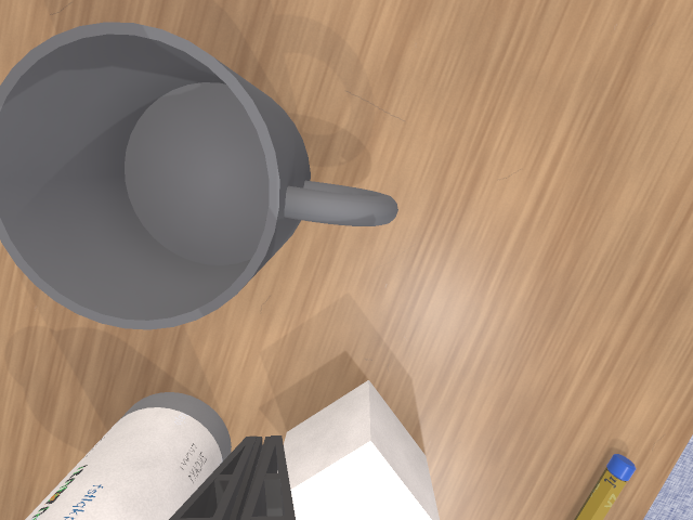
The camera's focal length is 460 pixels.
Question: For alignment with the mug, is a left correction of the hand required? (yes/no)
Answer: yes

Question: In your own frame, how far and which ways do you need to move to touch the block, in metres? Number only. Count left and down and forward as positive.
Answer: [-0.027, 0.037, 0.044]

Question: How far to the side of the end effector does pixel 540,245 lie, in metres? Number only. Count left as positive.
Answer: -0.111

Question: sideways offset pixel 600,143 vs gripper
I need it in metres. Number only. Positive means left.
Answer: -0.133

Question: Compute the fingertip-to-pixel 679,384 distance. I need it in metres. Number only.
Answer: 0.206

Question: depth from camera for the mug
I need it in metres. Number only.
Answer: 0.207

